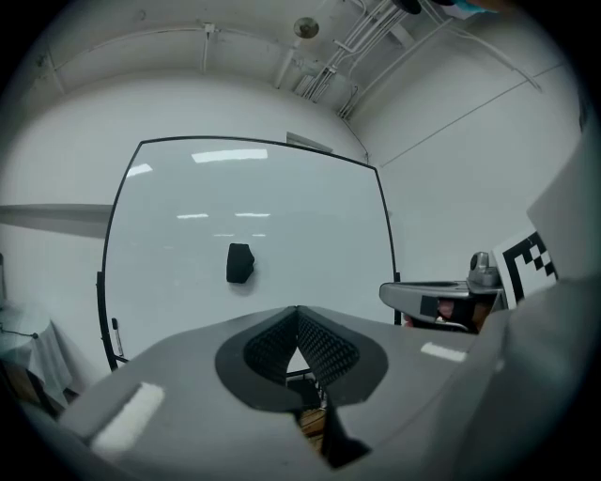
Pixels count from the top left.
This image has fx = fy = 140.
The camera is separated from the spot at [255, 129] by 86.4 centimeters.
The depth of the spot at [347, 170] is 63.6 centimeters.
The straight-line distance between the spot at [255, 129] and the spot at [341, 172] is 75.3 centimeters.
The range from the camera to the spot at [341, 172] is 61.9 centimeters.
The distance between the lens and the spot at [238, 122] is 81.2 centimeters.
